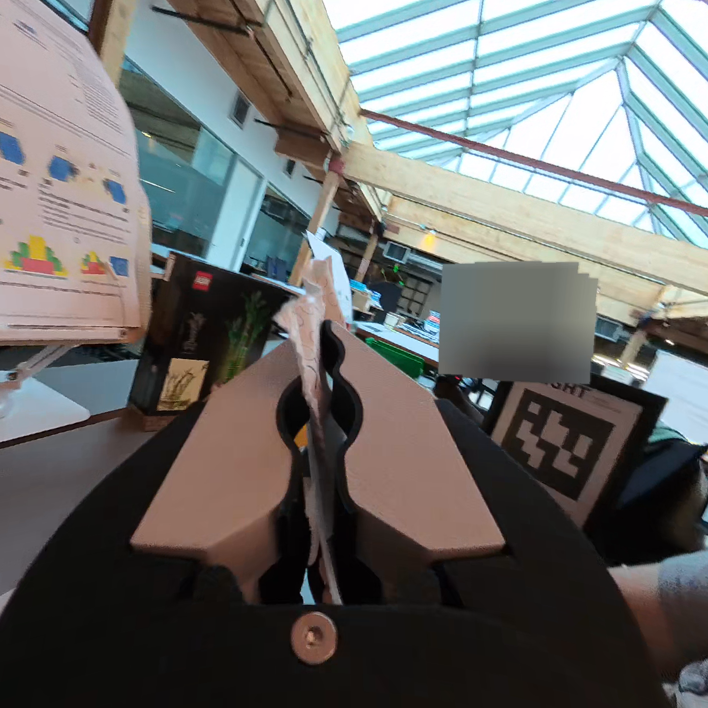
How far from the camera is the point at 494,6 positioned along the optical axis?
5099 millimetres

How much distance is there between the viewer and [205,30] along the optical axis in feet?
15.46

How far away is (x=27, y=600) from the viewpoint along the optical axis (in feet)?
0.17

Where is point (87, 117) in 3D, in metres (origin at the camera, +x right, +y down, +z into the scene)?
(-0.324, -0.282, 0.459)

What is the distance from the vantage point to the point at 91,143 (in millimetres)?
465

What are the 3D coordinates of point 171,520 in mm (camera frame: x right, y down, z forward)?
(-32, 29, 66)

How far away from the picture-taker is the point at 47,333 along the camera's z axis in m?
0.41

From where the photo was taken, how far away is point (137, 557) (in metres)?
0.06

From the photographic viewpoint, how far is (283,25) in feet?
13.77

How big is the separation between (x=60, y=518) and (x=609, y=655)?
0.45 m

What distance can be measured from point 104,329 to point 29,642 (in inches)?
20.30

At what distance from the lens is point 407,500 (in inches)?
2.84

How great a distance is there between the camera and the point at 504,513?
0.232 ft

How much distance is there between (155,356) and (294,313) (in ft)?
1.69

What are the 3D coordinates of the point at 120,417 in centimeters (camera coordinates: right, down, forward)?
(-35.6, 9.9, 56.8)
